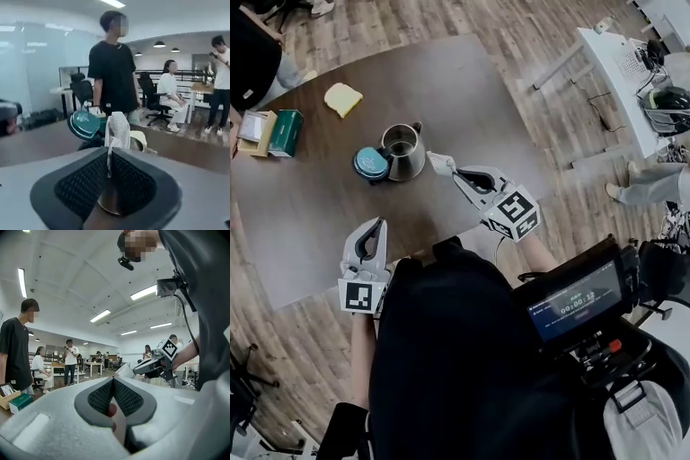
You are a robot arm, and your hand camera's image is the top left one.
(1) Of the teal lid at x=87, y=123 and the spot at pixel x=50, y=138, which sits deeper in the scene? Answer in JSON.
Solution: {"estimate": "spot at pixel x=50, y=138"}
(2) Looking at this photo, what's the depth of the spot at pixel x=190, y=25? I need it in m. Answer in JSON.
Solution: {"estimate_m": 2.563}
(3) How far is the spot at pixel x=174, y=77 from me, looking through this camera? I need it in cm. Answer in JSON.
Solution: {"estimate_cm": 206.7}
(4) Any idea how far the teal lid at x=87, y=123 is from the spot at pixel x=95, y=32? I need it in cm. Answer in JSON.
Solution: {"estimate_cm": 429.1}
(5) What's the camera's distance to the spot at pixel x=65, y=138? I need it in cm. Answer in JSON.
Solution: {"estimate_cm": 72.2}
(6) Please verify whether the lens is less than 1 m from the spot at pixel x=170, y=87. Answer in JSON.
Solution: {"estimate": false}
